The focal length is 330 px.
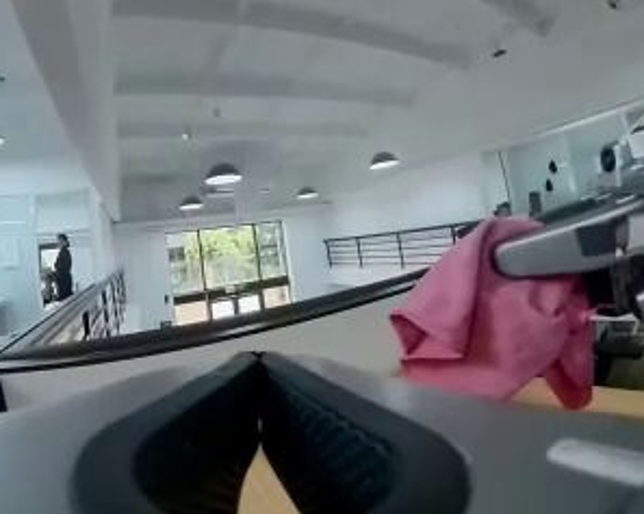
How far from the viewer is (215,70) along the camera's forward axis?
11.613ft

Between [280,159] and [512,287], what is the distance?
6.278 m

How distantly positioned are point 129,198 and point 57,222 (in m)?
1.809

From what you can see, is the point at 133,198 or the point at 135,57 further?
the point at 133,198

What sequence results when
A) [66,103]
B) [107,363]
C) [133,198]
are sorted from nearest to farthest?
[107,363], [66,103], [133,198]

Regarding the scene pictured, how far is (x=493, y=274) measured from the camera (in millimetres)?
203

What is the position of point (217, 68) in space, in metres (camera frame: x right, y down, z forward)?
(-1.273, -2.382, 3.531)

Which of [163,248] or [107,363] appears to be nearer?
[107,363]

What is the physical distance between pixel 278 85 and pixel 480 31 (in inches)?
120.33

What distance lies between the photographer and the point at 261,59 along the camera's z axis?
3578 mm

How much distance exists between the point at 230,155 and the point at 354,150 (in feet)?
8.044

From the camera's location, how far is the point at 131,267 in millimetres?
5381

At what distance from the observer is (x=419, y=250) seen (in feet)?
18.650

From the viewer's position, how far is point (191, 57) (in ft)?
10.411

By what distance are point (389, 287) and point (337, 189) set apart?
209.86 inches

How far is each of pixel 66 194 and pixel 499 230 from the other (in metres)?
5.266

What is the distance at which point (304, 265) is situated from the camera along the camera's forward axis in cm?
602.4

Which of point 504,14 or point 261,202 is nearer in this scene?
point 504,14

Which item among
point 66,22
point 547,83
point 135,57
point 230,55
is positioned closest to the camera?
point 66,22

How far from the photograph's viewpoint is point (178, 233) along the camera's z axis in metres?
5.695

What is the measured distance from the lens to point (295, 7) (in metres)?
2.855

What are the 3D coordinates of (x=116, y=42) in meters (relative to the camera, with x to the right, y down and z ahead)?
(-2.105, -2.207, 2.492)

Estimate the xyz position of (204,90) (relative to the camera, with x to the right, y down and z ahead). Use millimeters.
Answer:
(-1536, -2231, 3797)
